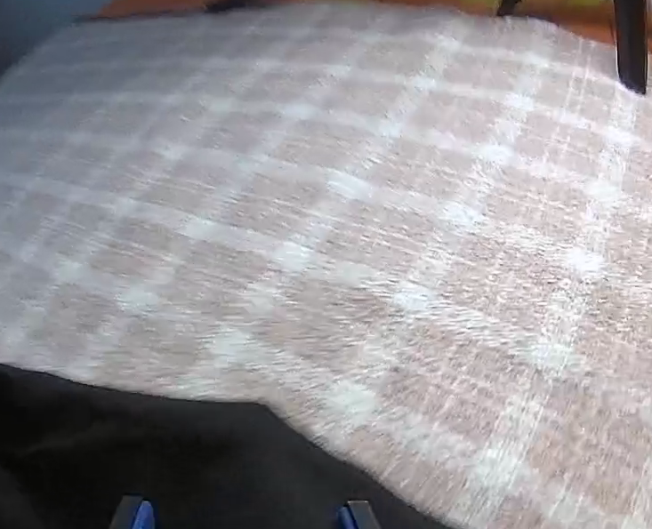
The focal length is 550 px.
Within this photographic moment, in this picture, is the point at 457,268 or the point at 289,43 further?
the point at 289,43

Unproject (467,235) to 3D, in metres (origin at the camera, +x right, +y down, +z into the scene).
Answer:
(0.049, -0.011, 0.187)

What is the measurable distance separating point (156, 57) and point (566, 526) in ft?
1.108

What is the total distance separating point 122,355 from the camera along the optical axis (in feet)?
0.584

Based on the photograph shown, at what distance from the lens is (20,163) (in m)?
0.284

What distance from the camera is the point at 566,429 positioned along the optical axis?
13.8cm

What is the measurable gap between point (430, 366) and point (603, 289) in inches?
2.59

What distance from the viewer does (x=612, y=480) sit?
0.415 ft

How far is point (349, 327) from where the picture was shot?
0.560ft

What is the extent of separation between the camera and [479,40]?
27.0cm

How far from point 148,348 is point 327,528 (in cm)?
9.0

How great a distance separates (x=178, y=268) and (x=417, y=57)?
164mm

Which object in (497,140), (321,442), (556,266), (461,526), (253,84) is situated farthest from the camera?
(253,84)

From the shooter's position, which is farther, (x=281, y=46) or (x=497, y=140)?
(x=281, y=46)

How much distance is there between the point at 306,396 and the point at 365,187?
0.089 meters

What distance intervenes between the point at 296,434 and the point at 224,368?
34 mm

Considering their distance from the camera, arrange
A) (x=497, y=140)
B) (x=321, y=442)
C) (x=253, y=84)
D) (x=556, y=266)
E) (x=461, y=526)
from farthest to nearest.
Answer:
(x=253, y=84), (x=497, y=140), (x=556, y=266), (x=321, y=442), (x=461, y=526)

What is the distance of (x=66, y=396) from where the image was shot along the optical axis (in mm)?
163

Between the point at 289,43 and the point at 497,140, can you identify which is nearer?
the point at 497,140

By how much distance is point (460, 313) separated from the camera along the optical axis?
0.167 meters

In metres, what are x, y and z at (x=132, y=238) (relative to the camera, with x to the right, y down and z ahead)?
(-0.079, -0.012, 0.216)

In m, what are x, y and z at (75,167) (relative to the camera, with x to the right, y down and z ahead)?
(-0.128, -0.055, 0.263)

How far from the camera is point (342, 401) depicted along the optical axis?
155 millimetres
